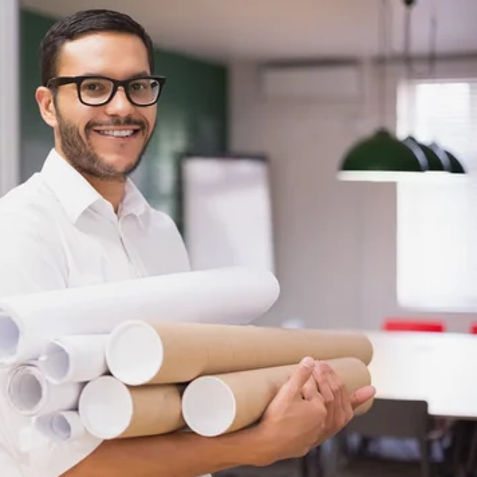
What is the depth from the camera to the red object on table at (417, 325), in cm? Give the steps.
Edge pixels: (382, 324), (444, 325)
Actual size parallel to the image plane ≈ 38.3 cm
Size in the image = √((444 − 382)² + (325 − 324)²) = 62 px
Focal length ≈ 990 px
Depth = focal length × actual size / size in the image = 990 × 38.3 / 62 = 611.6 cm
